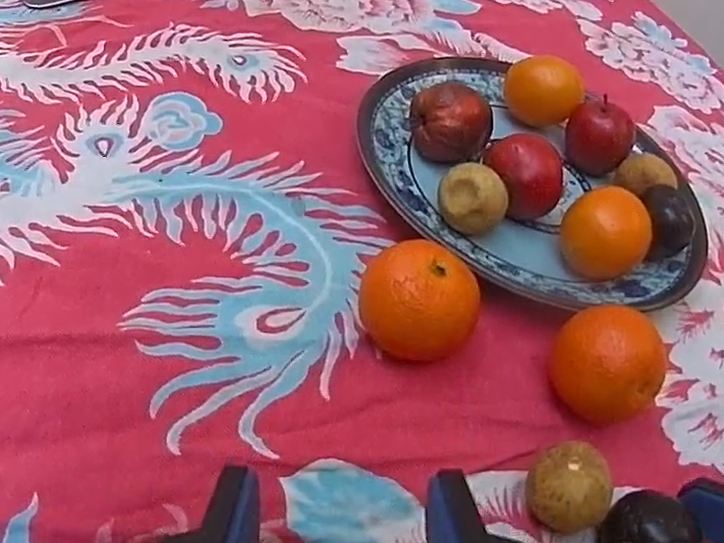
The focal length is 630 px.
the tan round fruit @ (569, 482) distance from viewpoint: 14.2 centimeters
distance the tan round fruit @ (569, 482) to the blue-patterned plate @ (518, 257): 9.2 centimeters
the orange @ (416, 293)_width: 3.3 centimeters
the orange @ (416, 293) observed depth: 16.3 centimeters
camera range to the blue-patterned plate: 21.0 centimeters
